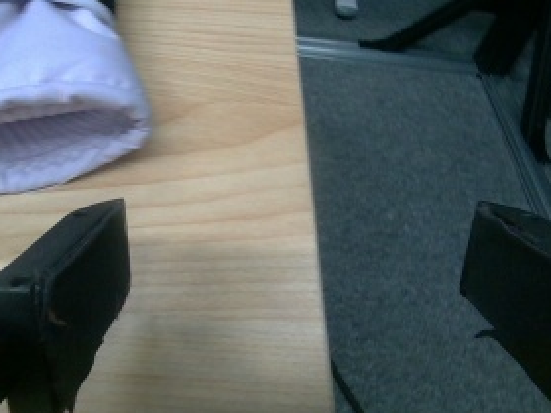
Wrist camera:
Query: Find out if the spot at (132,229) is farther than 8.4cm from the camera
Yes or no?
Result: Yes.
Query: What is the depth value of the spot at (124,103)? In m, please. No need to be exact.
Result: I'd say 0.12m.
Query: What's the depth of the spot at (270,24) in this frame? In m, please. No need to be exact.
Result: Close to 0.20m.
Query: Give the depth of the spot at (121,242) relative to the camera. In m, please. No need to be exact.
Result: It's roughly 0.09m from the lens.
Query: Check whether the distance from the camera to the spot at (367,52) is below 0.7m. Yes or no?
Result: No.
